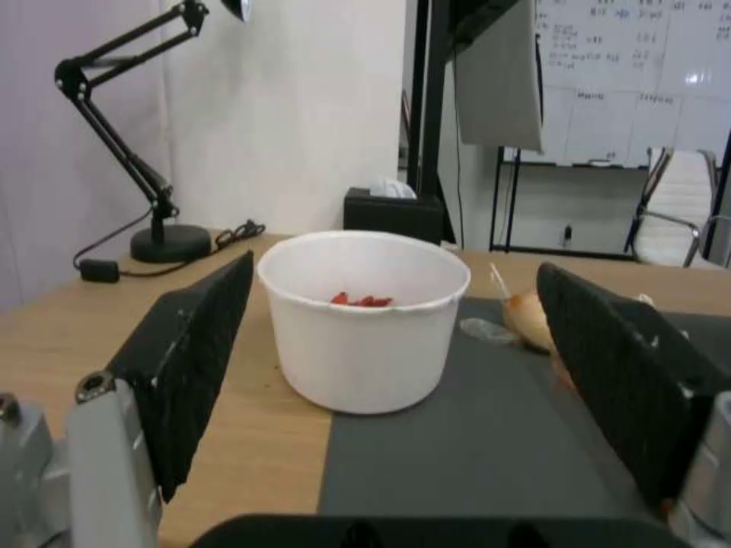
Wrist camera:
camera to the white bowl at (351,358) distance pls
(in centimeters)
Roughly 33.3 centimeters from the viewpoint.
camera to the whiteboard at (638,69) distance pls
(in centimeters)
Roughly 254.6 centimeters from the viewpoint.
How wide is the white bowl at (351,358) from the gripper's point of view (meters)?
My estimate is 0.176 meters.
